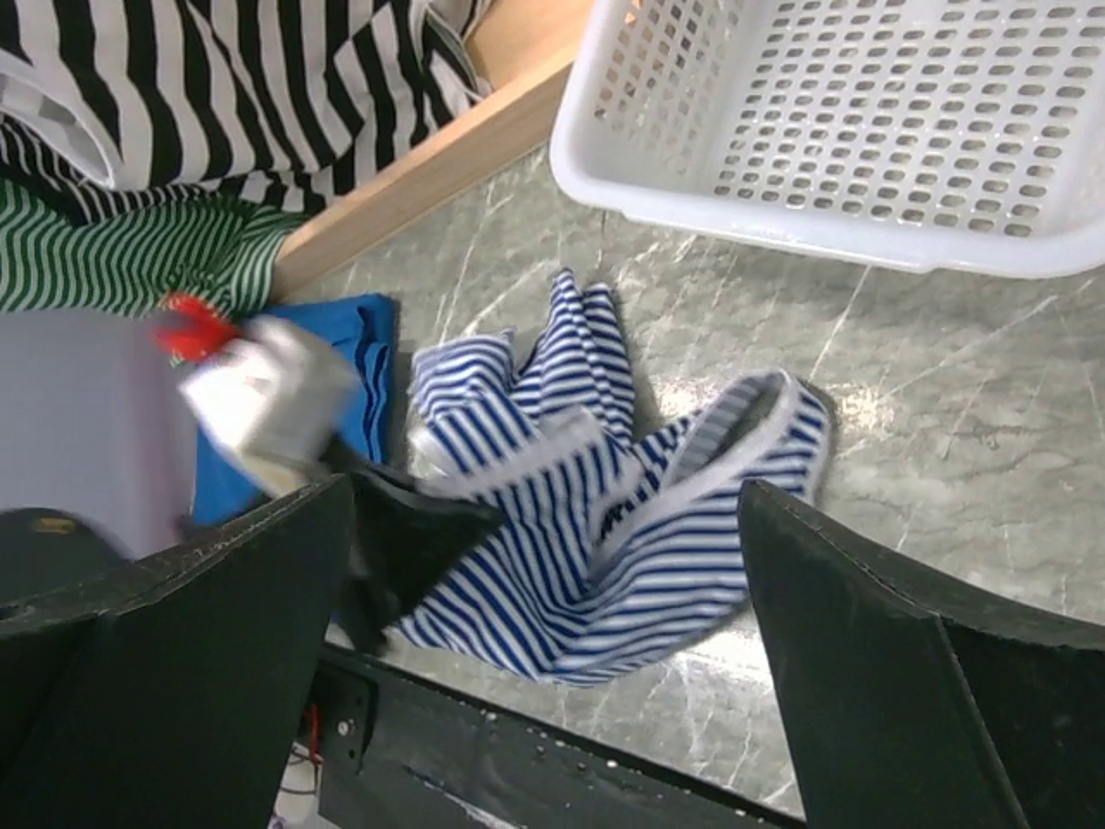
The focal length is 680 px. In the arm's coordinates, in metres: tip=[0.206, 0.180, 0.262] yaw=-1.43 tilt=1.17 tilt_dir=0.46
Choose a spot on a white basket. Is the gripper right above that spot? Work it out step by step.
White basket: at (900, 133)
Where the gripper would land: (852, 519)
Offset right in the image ≈ 0.040 m
Offset up in the image ≈ 0.199 m
Image right, in the arm's axes = (cos(yaw), sin(yaw)) = (cos(-1.43), sin(-1.43)) = (0.140, -0.990)
Image up, in the arm's axes = (-sin(yaw), cos(yaw)) = (0.990, 0.140)
Move = offset right × image right + offset up × image up = 0.040 × (0.140, -0.990) + 0.199 × (0.990, 0.140) = (0.203, -0.012) m
New position = tip + move = (0.206, 0.180) + (0.203, -0.012) = (0.409, 0.168) m
Length of the move = √(0.203² + (-0.012)²) = 0.203 m
Lined up (within 0.02 m)? 0.203 ≥ 0.02, so no
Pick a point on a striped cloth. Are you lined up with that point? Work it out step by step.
Striped cloth: at (612, 569)
Where the gripper would land: (852, 519)
Offset right in the image ≈ -0.122 m
Offset up in the image ≈ -0.026 m
Image right, in the arm's axes = (cos(yaw), sin(yaw)) = (cos(-1.43), sin(-1.43)) = (0.140, -0.990)
Image up, in the arm's axes = (-sin(yaw), cos(yaw)) = (0.990, 0.140)
Move = offset right × image right + offset up × image up = -0.122 × (0.140, -0.990) + (-0.026) × (0.990, 0.140) = (-0.043, 0.117) m
New position = tip + move = (0.206, 0.180) + (-0.043, 0.117) = (0.163, 0.297) m
Length of the move = √((-0.043)² + 0.117²) = 0.125 m
Lined up (within 0.02 m)? 0.125 ≥ 0.02, so no
